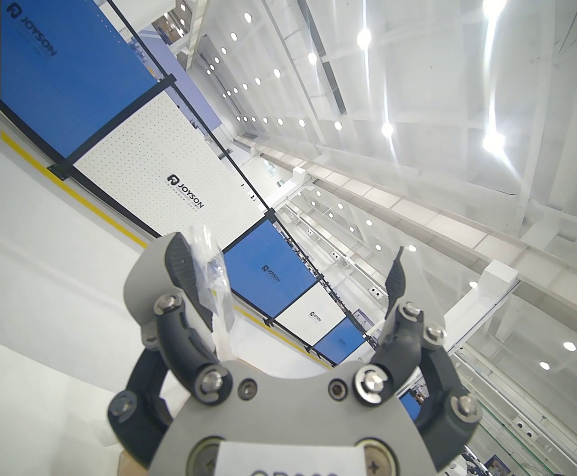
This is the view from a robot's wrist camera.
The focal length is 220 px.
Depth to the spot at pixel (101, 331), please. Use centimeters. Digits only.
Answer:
107.1
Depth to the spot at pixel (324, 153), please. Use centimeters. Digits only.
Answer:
1323.3
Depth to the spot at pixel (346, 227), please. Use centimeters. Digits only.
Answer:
1386.4
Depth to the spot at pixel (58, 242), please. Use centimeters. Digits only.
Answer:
120.9
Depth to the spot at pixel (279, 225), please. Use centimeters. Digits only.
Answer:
265.7
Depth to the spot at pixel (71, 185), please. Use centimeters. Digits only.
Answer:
162.9
